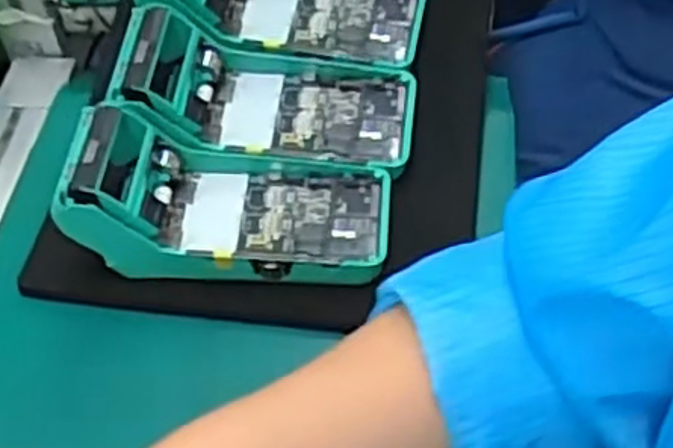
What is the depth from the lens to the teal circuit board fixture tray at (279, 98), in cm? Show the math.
Edge pixels: (117, 56), (411, 141)
True size parallel to the image plane: about 18.4 cm
Size in pixels = sqrt((411 - 117)^2 + (141 - 56)^2) = 306 px
Focal length: about 900 px
Distance from the camera = focal length * true size / size in pixels = 900 * 18.4 / 306 = 54.1 cm
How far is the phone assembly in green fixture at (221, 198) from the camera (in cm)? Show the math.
Edge pixels: (62, 172), (383, 261)
True size parallel to the image plane: about 18.3 cm
Size in pixels = sqrt((383 - 62)^2 + (261 - 172)^2) = 333 px
Distance from the camera = focal length * true size / size in pixels = 900 * 18.3 / 333 = 49.5 cm
